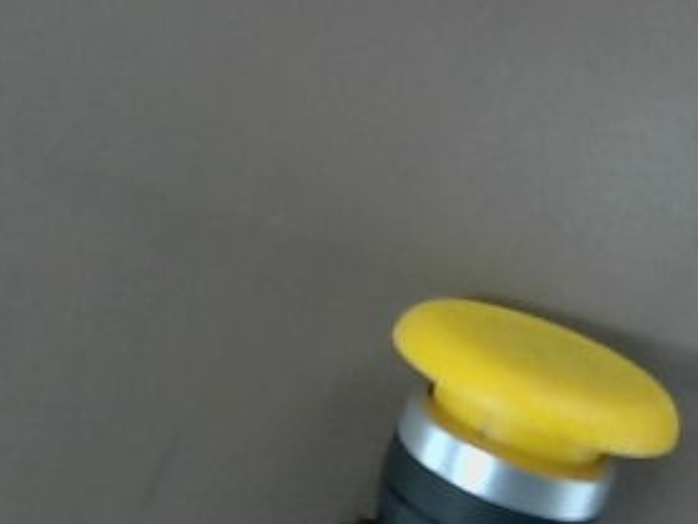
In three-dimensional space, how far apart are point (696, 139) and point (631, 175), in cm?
1.1 centimeters.
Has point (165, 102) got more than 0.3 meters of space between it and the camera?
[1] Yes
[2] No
2
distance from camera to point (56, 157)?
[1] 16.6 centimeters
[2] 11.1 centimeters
1
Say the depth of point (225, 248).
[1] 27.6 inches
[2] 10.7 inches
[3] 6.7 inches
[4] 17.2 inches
3
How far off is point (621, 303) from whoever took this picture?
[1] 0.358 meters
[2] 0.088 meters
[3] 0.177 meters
3
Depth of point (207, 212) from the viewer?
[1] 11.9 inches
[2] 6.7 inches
2
